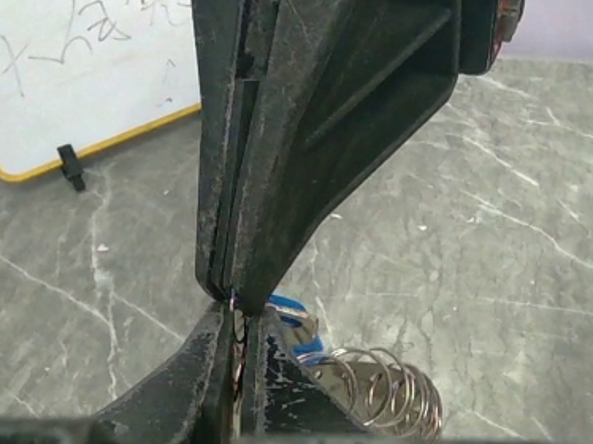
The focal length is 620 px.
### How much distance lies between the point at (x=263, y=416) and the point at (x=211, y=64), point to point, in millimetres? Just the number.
70

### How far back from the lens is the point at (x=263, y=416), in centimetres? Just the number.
8.2

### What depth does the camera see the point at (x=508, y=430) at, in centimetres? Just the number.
34.1

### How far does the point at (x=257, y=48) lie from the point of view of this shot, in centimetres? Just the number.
11.9

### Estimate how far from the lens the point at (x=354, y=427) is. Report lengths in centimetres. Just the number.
7.9

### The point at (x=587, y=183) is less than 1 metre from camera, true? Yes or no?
yes

